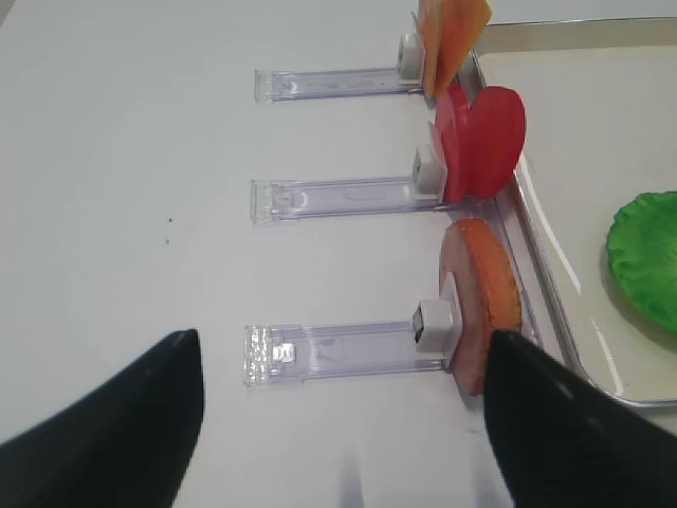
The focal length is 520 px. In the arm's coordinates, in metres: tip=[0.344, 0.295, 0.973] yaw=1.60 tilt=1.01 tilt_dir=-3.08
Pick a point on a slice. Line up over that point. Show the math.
Slice: at (473, 254)
Spot straight below the gripper: (360, 502)
Error right in the image ≈ 0.062 m
Error up in the image ≈ 0.095 m
Image right, in the arm's axes = (cos(yaw), sin(yaw)) = (cos(1.60), sin(1.60)) = (-0.029, 1.000)
Image up, in the arm's axes = (-sin(yaw), cos(yaw)) = (-1.000, -0.029)
Move = error right * image right + error up * image up = 0.062 * (-0.029, 1.000) + 0.095 * (-1.000, -0.029) = (-0.097, 0.059) m
New position = tip + move = (0.344, 0.295) + (-0.097, 0.059) = (0.247, 0.354) m
Length of the move = sqrt((-0.097)^2 + 0.059^2) = 0.114 m
Lined up already (within 0.02 m)? 0.114 >= 0.02, so no
